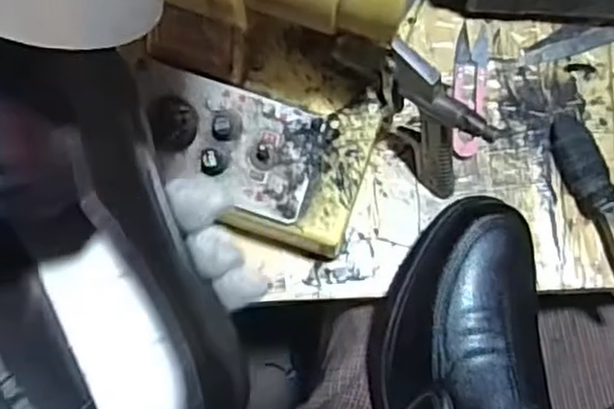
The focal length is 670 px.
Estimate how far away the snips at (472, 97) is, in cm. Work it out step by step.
Edge pixels: (482, 24), (468, 159)
Real size ~ 9.8 cm
Size in the image = sqrt((482 - 468)**2 + (159 - 24)**2) = 136 px
Distance from the camera = focal length * real size / size in the image = 670 * 9.8 / 136 = 48.3 cm
